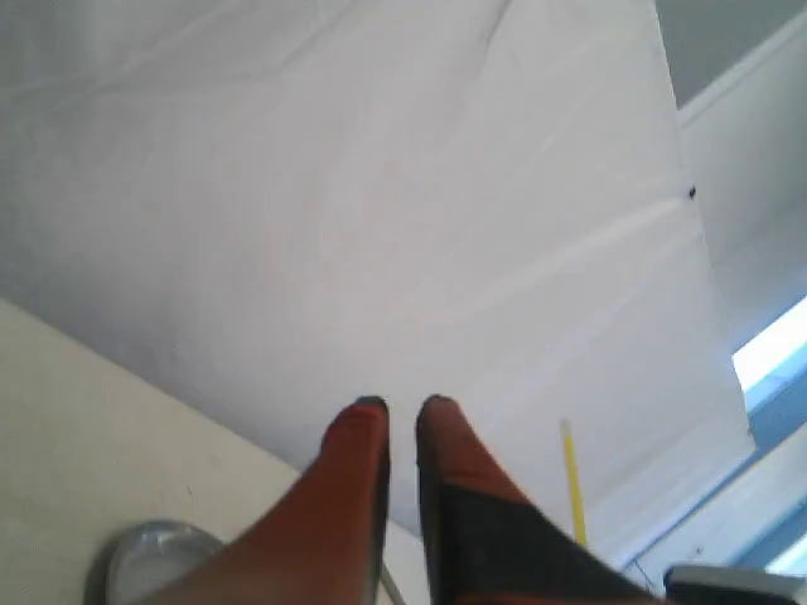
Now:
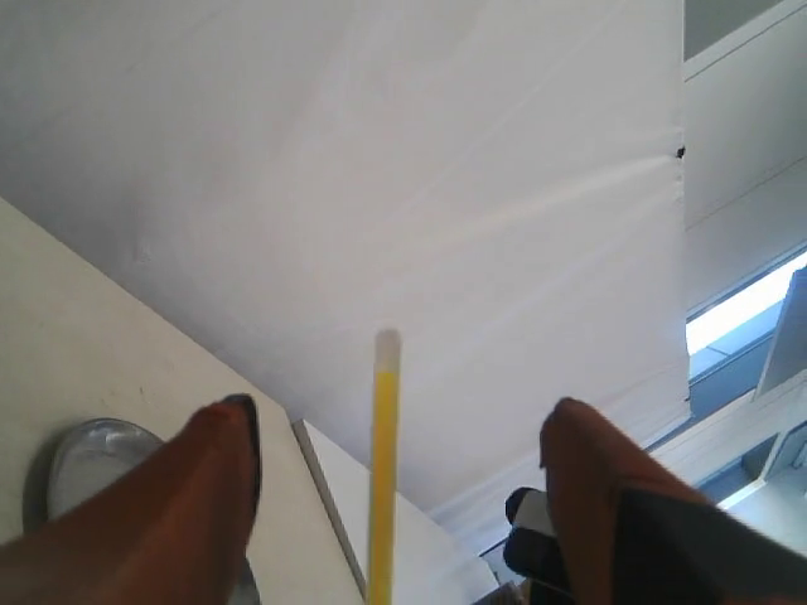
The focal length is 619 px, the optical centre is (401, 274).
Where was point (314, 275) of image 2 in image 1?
[346, 353]
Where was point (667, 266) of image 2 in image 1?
[700, 301]
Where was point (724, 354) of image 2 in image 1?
[783, 380]
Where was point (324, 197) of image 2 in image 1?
[346, 277]
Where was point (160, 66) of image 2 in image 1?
[182, 179]
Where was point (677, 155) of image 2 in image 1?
[689, 196]
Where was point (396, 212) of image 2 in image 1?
[418, 282]
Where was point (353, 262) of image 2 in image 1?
[382, 336]
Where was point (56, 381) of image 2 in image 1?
[107, 489]
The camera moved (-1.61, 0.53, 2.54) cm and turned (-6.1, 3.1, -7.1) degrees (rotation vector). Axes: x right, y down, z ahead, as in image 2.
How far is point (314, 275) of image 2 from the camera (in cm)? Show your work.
Same point in image 1: (346, 353)
Lens distortion: small
Corrected for the turn = (346, 353) rotated by (6.1, -3.1, 7.1) degrees = (307, 278)
Parallax in x = 307 − 314 = -7 px, too small to triangulate
Depth by eye ≈ 112.6 cm
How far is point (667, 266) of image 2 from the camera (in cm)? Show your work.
Same point in image 1: (700, 301)
Lens distortion: small
Corrected for the turn = (700, 301) rotated by (6.1, -3.1, 7.1) degrees = (658, 269)
Parallax in x = 658 − 667 = -9 px, too small to triangulate
Depth by eye ≈ 166.7 cm
